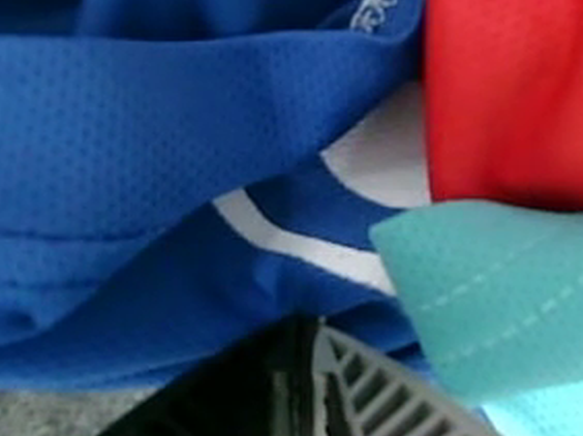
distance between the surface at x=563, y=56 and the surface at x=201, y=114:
4.0cm
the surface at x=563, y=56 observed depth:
9.4cm
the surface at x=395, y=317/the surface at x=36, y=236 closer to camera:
The surface at x=36, y=236
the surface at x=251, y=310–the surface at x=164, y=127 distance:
2.6cm
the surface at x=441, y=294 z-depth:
10.7cm
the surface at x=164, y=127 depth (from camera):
10.3cm
